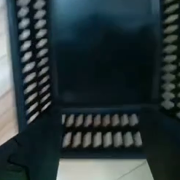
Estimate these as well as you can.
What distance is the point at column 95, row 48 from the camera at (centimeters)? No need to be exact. 18
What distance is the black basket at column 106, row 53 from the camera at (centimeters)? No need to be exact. 18
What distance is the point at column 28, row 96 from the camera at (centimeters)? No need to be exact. 15
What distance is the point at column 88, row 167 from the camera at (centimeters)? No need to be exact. 21
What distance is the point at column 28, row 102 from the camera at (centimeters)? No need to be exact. 15
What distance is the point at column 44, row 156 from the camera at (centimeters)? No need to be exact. 7
